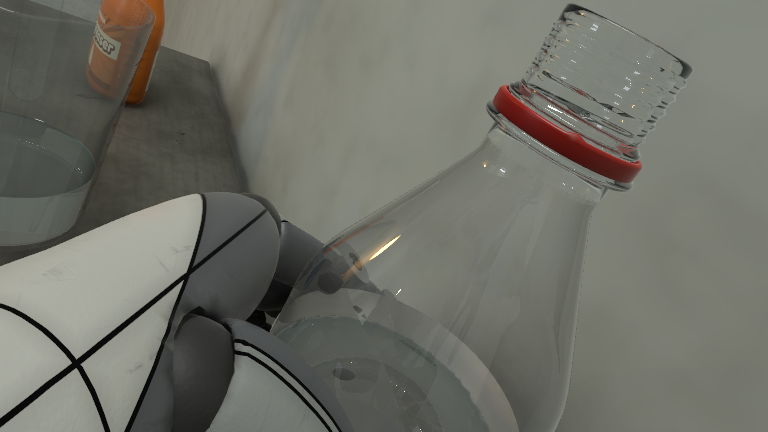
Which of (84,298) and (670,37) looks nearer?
(84,298)

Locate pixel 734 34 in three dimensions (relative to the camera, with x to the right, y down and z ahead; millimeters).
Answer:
(98, -51, 152)

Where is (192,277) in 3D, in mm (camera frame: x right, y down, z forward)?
(-32, 10, 90)

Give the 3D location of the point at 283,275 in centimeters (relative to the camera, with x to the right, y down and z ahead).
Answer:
(-2.8, 1.7, 15.5)

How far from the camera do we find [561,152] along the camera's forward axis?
0.343 ft

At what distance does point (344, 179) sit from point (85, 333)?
0.905ft

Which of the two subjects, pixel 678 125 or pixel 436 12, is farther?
pixel 436 12

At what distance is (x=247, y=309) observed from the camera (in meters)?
0.11

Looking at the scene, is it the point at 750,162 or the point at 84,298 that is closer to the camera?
the point at 84,298

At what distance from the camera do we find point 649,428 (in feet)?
0.49

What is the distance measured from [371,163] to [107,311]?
249 millimetres

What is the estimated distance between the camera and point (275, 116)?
478 mm

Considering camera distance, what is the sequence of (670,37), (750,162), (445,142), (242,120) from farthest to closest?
1. (242,120)
2. (445,142)
3. (670,37)
4. (750,162)

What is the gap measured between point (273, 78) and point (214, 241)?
16.90 inches

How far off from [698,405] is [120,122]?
19.54 inches

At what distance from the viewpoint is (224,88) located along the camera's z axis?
0.66 meters

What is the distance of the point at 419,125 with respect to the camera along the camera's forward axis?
0.28 metres

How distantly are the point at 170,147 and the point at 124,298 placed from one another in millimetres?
460

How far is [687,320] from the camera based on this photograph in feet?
0.48

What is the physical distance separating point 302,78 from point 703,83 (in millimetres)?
331

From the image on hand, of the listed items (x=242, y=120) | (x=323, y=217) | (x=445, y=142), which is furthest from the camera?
(x=242, y=120)

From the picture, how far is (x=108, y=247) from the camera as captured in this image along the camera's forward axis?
84mm

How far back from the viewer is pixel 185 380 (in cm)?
7.8
